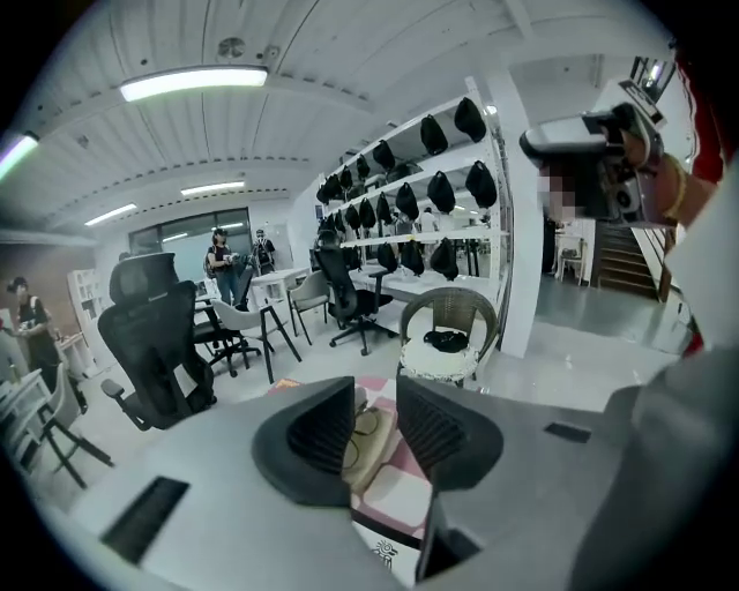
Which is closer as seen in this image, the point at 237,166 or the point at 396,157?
the point at 396,157

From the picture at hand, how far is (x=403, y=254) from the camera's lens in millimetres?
1230

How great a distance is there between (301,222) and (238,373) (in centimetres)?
406.3

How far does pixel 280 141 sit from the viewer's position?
205.8 centimetres

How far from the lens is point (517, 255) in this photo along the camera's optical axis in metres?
1.07

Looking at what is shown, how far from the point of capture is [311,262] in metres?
4.70

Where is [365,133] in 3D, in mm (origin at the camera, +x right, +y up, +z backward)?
(-127, 2575, -2211)

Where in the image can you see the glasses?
(361, 424)

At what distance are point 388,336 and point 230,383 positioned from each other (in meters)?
1.63

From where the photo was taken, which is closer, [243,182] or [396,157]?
[396,157]

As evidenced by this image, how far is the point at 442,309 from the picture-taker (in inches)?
43.36

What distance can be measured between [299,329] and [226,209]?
389.2cm

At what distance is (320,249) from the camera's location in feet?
4.66

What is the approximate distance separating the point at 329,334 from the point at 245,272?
1.16m

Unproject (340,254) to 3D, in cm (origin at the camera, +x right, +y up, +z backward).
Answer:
(-25.7, 30.1, -131.3)

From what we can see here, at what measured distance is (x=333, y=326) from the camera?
221.7 centimetres

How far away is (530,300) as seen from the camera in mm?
1079

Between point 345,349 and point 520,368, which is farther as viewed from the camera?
point 345,349
